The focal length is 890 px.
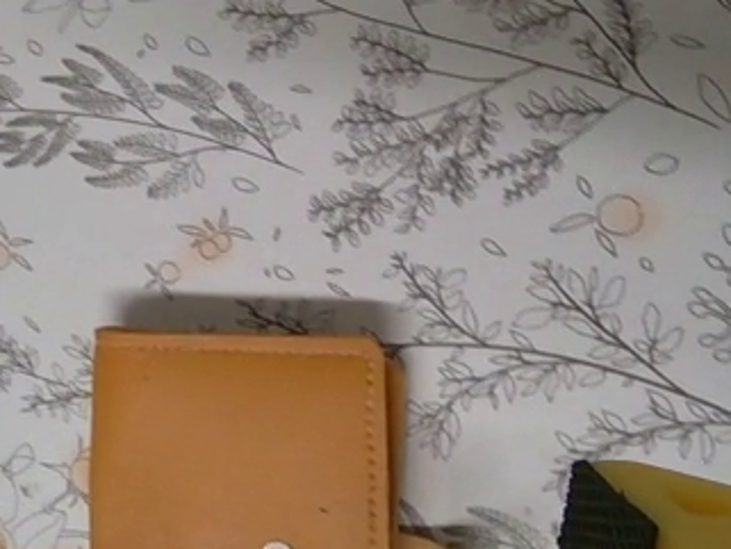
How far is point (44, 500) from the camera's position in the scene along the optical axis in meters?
0.242

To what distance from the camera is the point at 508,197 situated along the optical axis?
20.5 cm

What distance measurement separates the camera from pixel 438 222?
0.209m

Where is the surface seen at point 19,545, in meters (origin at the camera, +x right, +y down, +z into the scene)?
(-0.096, 0.075, 0.246)

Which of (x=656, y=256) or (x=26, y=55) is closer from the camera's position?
(x=656, y=256)

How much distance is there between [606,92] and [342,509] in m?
0.109

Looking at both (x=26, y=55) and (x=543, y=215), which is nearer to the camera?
(x=543, y=215)

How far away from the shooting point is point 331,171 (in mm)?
213

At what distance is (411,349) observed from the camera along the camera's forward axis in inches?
8.45

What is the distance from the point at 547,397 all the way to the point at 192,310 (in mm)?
87

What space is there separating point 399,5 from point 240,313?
0.084 m

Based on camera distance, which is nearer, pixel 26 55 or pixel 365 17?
pixel 365 17

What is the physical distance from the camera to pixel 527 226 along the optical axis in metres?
0.205

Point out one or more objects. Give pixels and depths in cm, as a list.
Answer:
- closed card holder [237, 522]: 21.3 cm

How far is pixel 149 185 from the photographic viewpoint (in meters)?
0.224

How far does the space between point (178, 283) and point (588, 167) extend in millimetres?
103

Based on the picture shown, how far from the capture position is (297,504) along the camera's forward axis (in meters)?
0.210

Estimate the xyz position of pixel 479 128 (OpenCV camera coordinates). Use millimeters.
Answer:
(26, -33, 205)
